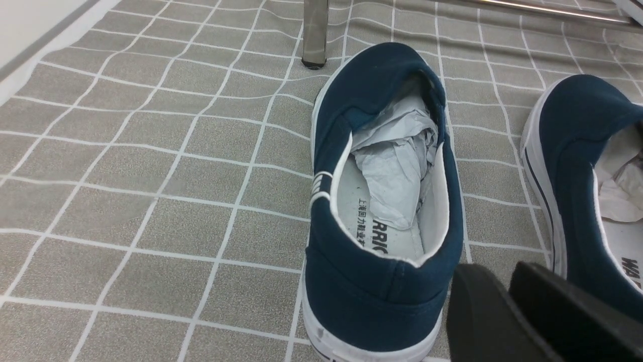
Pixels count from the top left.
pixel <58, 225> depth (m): 0.267
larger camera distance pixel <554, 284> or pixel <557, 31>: pixel <557, 31>
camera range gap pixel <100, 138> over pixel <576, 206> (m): 0.093
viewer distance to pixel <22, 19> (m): 0.426
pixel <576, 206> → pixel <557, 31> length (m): 0.365
